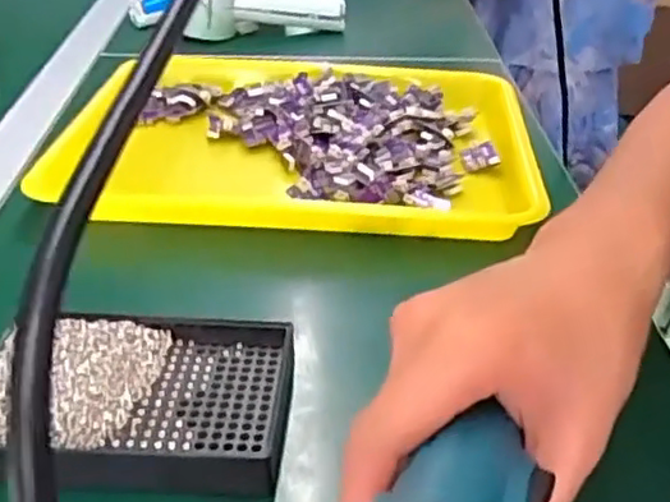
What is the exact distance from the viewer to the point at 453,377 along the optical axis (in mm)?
239

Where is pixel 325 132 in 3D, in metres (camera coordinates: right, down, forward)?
(-0.007, -0.089, 0.587)

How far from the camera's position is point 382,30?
1.166 meters

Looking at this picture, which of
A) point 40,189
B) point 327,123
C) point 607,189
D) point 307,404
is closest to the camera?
point 607,189

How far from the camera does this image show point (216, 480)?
13.42 inches

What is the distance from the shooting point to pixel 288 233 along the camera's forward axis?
51.8 cm

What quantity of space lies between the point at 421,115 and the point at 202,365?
30.2cm

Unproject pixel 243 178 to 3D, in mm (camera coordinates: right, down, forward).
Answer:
(-66, -54, 583)

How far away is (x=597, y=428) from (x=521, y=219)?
24.1cm

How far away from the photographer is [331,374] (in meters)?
0.407

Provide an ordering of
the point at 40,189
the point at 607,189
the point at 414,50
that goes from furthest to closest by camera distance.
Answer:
1. the point at 414,50
2. the point at 40,189
3. the point at 607,189

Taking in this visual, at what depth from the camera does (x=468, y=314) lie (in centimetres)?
24.7

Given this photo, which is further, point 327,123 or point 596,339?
point 327,123

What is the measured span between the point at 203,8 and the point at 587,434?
2.109 feet

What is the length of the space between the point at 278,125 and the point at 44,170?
0.566ft

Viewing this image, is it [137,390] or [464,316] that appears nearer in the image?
[464,316]

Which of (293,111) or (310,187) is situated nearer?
(310,187)

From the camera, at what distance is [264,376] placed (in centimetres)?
38.6

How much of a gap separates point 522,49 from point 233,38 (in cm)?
47.6

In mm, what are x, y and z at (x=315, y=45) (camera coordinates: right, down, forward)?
(-21, -228, 870)

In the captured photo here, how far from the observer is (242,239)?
51.5 cm

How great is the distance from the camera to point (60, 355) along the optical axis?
37.7cm

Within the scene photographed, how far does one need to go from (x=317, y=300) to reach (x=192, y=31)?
429 mm
